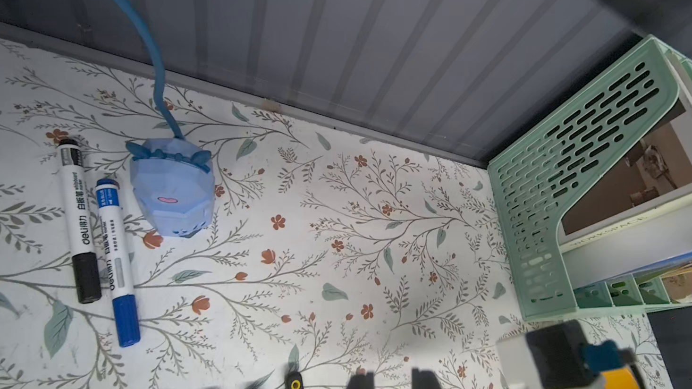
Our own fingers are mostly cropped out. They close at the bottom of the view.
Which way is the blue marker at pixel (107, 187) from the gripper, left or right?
left
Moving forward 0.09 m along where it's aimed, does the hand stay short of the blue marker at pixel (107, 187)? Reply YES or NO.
YES
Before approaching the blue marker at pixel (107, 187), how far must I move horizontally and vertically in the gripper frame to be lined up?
left by 0.253 m; down by 0.026 m
